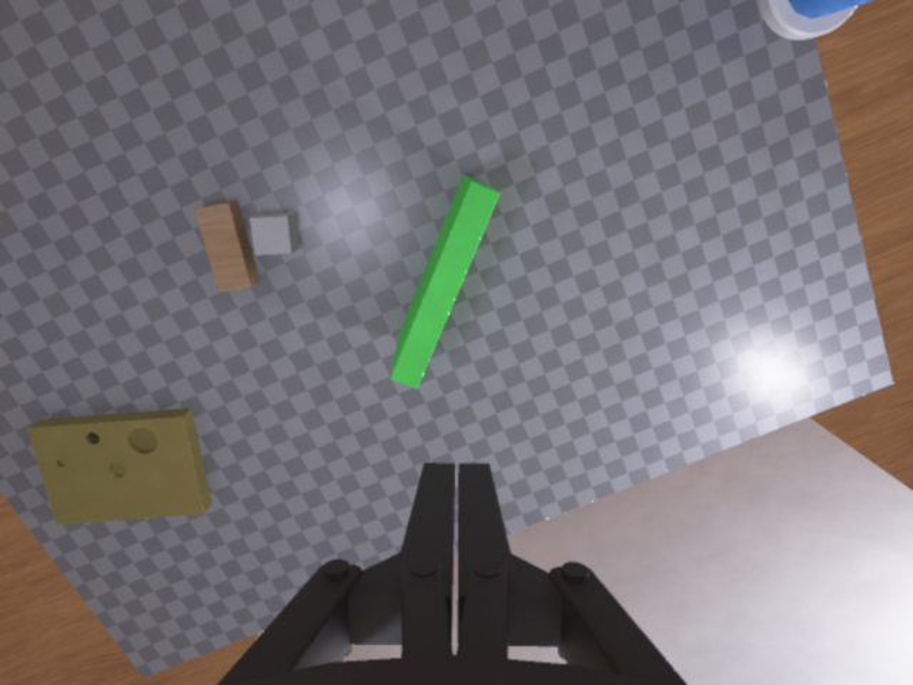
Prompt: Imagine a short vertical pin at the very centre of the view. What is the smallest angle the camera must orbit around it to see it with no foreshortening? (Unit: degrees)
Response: 72 deg

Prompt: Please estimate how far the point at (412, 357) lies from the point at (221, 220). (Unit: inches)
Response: 9.2 inches

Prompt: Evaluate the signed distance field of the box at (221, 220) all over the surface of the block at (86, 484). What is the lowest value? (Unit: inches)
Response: 5.7 inches

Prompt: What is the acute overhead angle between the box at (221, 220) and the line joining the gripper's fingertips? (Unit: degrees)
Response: 80 deg

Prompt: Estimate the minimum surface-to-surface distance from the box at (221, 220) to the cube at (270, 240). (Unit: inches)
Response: 0.5 inches

